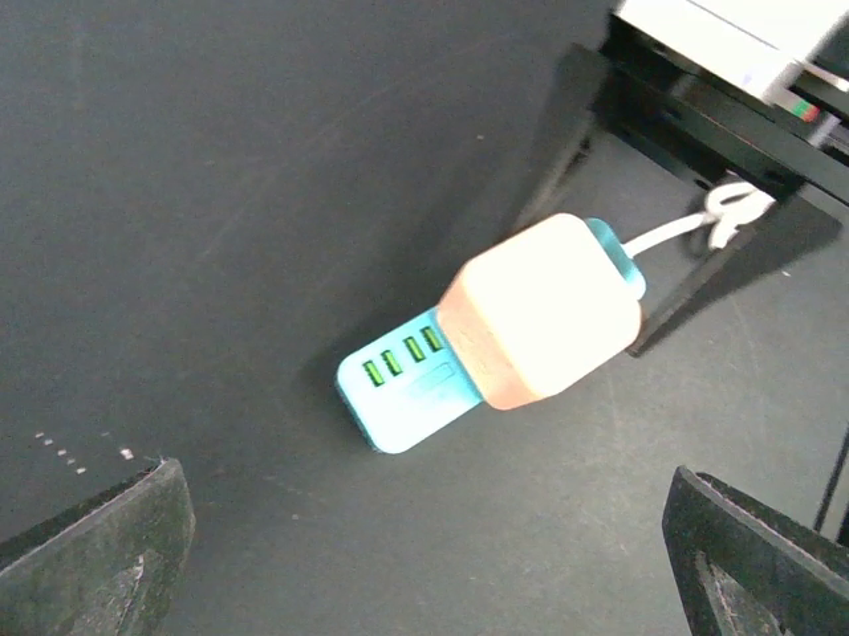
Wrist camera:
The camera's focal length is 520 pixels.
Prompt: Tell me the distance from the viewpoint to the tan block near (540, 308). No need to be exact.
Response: 0.19 meters.

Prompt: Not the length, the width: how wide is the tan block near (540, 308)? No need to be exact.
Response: Somewhere near 0.07 meters.

